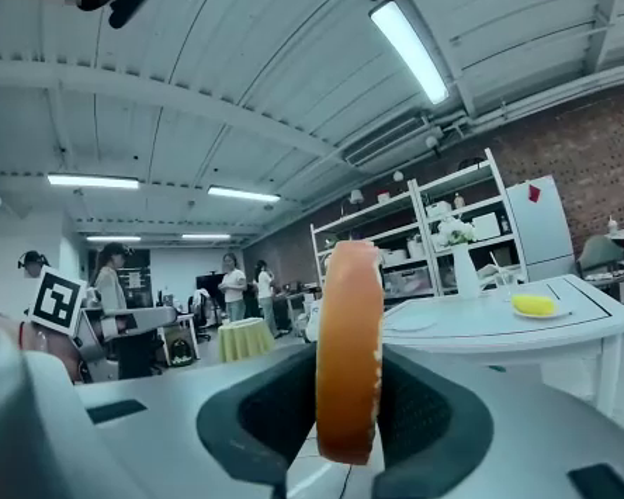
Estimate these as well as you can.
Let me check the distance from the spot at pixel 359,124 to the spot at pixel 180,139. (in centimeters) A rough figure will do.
Approximately 237 cm.
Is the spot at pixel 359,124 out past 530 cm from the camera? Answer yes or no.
No.
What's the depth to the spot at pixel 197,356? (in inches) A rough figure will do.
Approximately 129 in.
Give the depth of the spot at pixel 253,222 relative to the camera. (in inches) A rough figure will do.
Approximately 224 in.
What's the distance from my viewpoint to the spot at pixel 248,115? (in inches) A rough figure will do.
Approximately 83 in.
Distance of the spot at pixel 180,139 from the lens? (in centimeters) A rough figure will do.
Approximately 238 cm.
